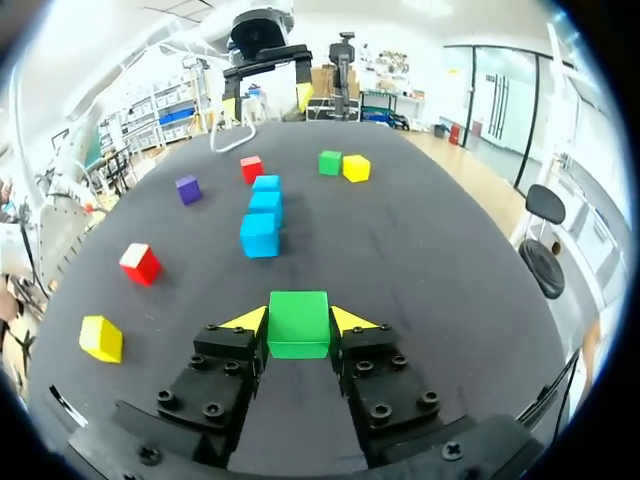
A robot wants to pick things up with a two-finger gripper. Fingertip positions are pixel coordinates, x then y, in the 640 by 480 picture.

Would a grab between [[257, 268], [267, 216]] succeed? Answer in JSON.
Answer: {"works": false, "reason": "blocked"}

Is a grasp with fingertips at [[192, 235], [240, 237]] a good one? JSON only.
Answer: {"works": false, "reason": "misses"}

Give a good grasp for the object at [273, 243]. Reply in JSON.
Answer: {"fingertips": [[236, 243], [289, 240]]}

